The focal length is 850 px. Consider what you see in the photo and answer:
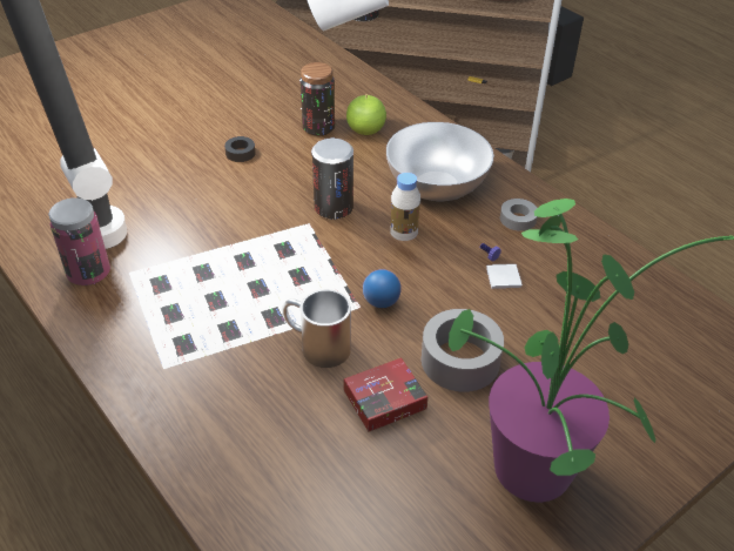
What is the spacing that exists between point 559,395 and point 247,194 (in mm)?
693

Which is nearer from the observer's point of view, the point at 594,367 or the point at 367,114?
the point at 594,367

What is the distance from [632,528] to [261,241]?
70.3 cm

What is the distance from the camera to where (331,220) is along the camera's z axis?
1.410m

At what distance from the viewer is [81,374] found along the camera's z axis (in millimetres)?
1166

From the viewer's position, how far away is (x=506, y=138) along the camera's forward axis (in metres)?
2.429

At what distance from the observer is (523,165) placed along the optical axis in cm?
255.6

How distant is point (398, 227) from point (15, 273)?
0.596 metres

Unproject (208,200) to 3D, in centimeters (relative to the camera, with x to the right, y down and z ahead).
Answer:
(-26.9, -12.7, 144.4)

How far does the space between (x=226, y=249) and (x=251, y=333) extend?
0.188 metres

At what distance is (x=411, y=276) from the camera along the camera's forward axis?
4.312 ft

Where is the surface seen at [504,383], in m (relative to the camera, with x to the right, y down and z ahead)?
(0.163, 0.128, 1.003)

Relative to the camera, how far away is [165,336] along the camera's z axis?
121.7 centimetres

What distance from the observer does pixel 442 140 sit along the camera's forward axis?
4.955ft

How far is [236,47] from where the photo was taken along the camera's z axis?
1.821 metres

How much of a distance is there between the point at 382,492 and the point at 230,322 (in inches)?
14.03

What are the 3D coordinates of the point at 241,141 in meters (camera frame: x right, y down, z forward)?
(-0.228, -0.243, 1.543)

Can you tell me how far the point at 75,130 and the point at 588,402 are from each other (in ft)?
2.600

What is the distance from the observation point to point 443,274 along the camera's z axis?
4.327 ft
